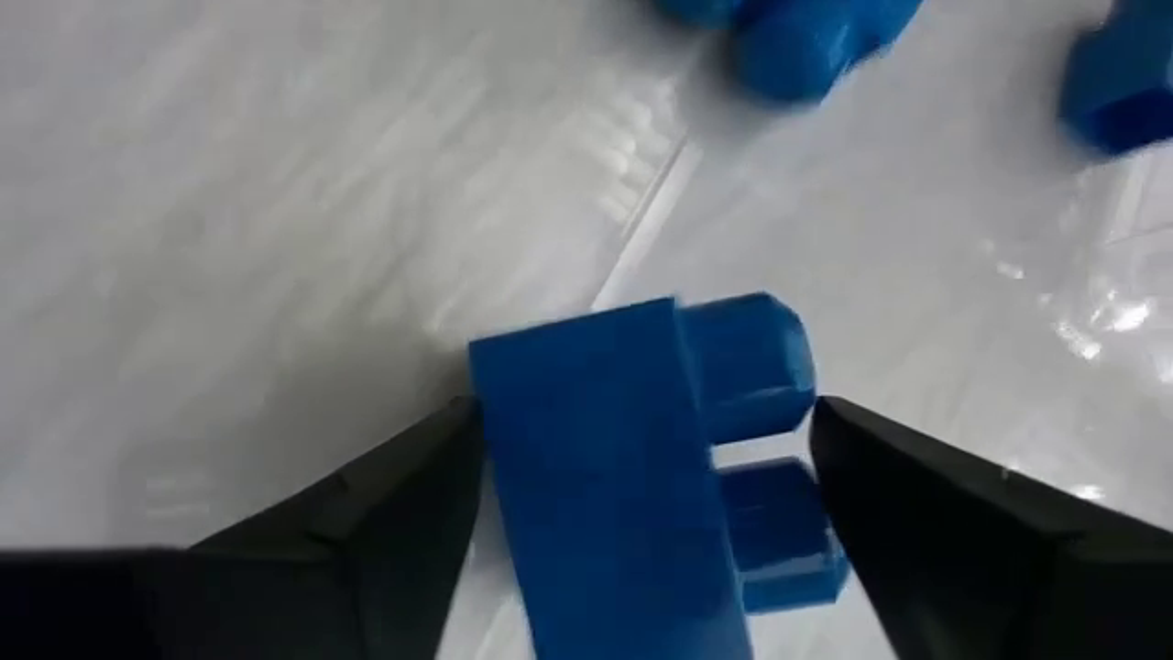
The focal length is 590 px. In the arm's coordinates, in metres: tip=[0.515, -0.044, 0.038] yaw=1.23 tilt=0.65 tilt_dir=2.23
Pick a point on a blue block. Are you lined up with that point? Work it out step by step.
Blue block: pixel (631, 466)
Spot straight below the gripper: (641, 431)
Gap right in the image ≈ -0.004 m
Gap up in the image ≈ -0.006 m
Image right, in the arm's axes = (cos(yaw), sin(yaw)) = (cos(1.23), sin(1.23)) = (0.334, 0.942)
Image up, in the arm's axes = (-sin(yaw), cos(yaw)) = (-0.942, 0.334)
Move = gap right · image right + gap up · image up = -0.004 · (0.334, 0.942) + (-0.006) · (-0.942, 0.334) = (0.004, -0.006) m
New position = tip + move = (0.515, -0.044) + (0.004, -0.006) = (0.519, -0.050) m
Distance to move = √(0.004² + (-0.006)²) = 0.007 m
Lined up (within 0.02 m)? 0.007 < 0.02, so yes
